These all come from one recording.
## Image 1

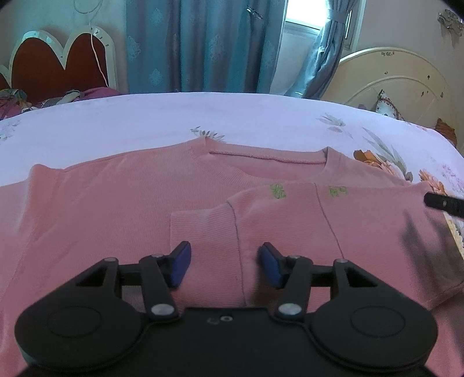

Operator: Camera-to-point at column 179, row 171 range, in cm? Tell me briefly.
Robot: Roughly 21.4 cm from the viewpoint.
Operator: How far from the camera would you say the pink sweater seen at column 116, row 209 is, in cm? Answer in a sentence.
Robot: The pink sweater seen at column 116, row 209 sits about 17.3 cm away.
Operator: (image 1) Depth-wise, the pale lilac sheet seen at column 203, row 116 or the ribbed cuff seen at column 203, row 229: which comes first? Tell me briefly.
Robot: Going with the ribbed cuff.
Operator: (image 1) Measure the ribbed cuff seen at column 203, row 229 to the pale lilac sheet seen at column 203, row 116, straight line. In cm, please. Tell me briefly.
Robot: 20.3 cm
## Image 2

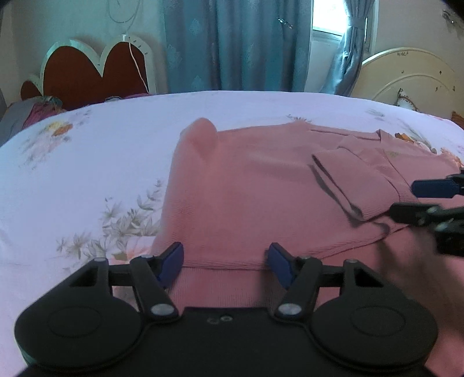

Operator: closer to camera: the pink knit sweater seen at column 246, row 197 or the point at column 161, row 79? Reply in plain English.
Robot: Going with the pink knit sweater seen at column 246, row 197.
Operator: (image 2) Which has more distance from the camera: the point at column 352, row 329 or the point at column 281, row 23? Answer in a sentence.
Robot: The point at column 281, row 23 is more distant.
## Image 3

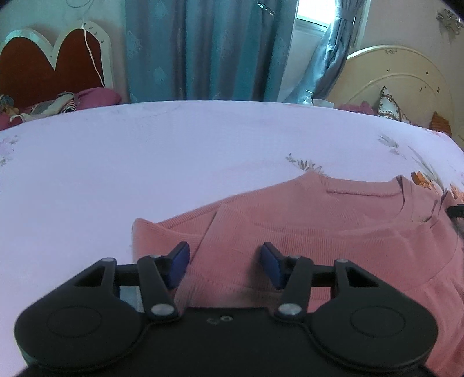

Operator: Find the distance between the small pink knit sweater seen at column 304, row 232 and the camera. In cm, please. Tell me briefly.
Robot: Maybe 16.8 cm.
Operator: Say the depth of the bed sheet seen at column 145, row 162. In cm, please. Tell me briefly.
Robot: About 21.9 cm from the camera.
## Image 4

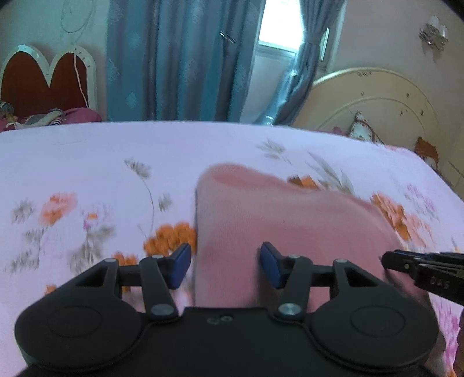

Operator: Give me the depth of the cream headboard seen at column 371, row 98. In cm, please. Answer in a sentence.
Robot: The depth is 109.7 cm.
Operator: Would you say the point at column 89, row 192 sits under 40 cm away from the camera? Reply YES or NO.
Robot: YES
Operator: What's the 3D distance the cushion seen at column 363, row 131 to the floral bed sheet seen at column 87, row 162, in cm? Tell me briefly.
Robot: Around 142.3 cm.
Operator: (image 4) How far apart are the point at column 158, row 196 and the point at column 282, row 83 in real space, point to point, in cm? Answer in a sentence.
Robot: I get 112.5 cm.
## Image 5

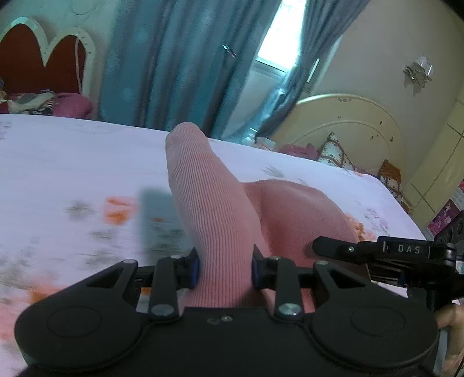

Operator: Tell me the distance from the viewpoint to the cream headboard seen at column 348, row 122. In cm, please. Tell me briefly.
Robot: Somewhere near 137.3 cm.
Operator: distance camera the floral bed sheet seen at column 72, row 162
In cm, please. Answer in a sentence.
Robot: I'd estimate 33.3 cm.
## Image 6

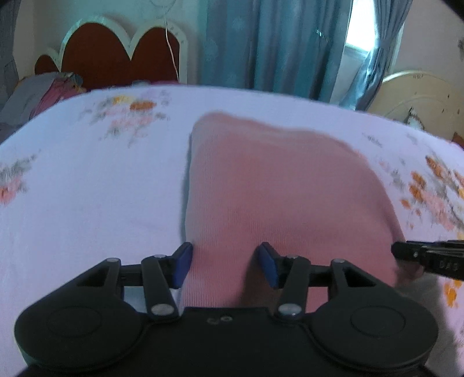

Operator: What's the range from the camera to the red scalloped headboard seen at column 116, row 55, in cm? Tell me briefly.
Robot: 105.8 cm from the camera.
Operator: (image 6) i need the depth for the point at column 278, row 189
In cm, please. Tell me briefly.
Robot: About 20.1 cm from the camera.
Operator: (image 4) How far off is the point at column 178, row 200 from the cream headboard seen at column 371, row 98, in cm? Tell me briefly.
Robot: Roughly 147.3 cm in a straight line.
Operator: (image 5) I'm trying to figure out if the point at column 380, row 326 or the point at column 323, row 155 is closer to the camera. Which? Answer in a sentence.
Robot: The point at column 380, row 326 is closest.
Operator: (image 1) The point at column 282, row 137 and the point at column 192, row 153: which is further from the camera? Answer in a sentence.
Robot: That would be the point at column 282, row 137.
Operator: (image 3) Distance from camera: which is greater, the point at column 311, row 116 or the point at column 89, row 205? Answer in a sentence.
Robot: The point at column 311, row 116 lies farther out.
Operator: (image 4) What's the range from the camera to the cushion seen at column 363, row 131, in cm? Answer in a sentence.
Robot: It's roughly 113.6 cm from the lens.
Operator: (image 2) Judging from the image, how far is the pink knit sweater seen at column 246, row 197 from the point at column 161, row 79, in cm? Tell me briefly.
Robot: Roughly 131.5 cm.
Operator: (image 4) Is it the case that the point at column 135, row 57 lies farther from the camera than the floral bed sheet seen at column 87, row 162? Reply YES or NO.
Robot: YES
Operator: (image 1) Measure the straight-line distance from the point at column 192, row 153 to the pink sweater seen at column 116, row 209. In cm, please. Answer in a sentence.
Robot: I'd say 10.5 cm.
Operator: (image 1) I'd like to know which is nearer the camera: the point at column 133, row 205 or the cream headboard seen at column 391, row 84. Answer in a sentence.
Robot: The closer one is the point at column 133, row 205.
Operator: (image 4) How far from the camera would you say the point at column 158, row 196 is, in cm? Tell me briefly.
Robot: 26.1 cm.
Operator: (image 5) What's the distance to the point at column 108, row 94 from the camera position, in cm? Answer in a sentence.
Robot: It's roughly 103.0 cm from the lens.
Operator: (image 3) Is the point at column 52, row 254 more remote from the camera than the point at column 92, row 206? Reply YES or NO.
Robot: NO
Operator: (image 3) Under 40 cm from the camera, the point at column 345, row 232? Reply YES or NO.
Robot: YES
